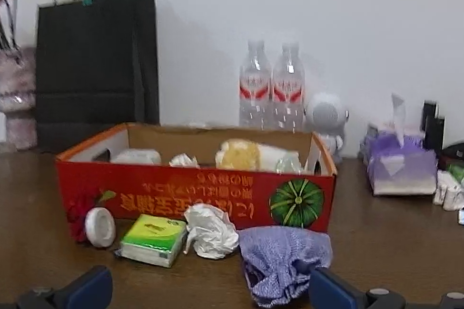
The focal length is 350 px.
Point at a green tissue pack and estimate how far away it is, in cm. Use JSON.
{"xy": [154, 239], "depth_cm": 32.5}
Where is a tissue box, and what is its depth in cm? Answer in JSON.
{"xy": [399, 166], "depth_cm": 45.7}
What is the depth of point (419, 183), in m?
0.452
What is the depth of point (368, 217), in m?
0.421
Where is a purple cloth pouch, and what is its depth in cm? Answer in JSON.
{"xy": [283, 261], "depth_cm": 25.9}
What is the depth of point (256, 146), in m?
0.529
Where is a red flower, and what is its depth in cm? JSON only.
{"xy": [78, 213], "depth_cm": 34.2}
